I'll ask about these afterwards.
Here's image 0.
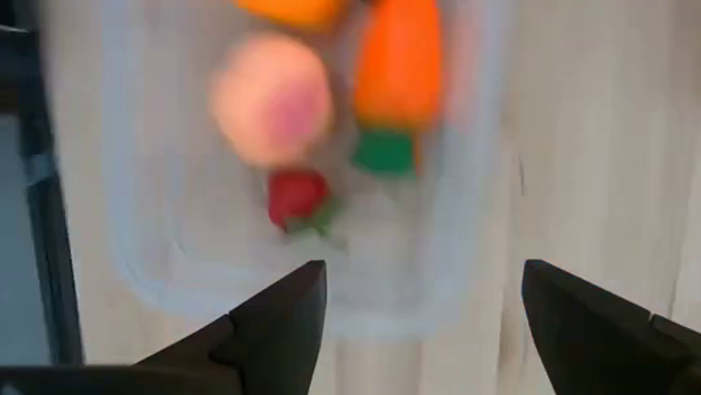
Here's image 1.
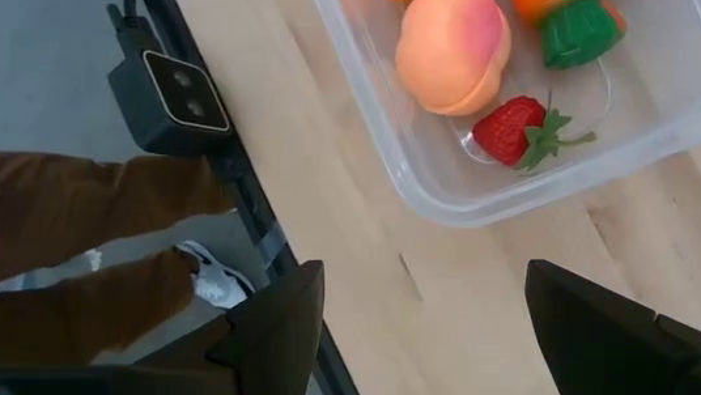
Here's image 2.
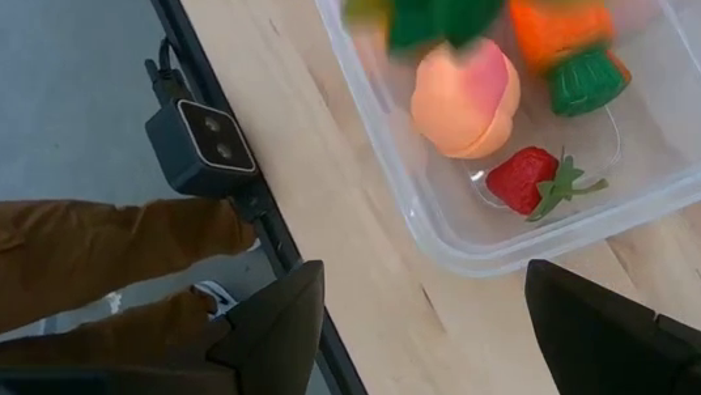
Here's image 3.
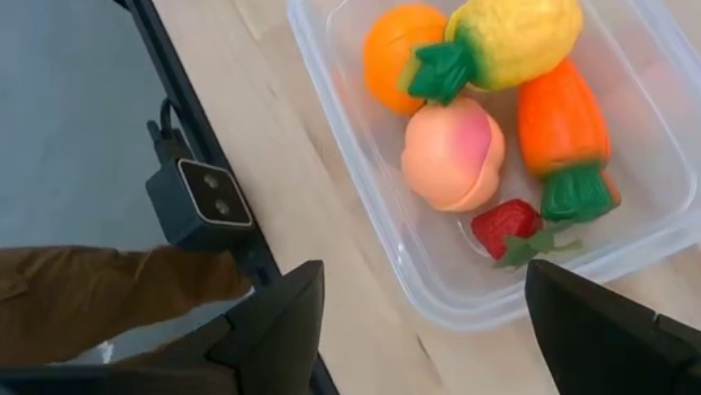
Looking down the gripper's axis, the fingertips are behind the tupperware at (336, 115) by 87 millimeters.
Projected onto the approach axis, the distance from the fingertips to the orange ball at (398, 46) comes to 125 millimeters.
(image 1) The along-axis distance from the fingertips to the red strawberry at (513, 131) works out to 91 millimeters.
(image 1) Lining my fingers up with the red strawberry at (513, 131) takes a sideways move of 43 millimeters to the right.
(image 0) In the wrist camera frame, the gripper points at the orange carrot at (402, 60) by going up.
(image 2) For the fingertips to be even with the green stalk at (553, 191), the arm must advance 91 millimeters.
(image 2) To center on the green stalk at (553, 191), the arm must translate right.
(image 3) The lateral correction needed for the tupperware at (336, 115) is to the left.
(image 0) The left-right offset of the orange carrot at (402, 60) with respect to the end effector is 7 millimeters to the left.
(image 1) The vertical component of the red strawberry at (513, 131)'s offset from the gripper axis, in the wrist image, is 20 millimeters up.
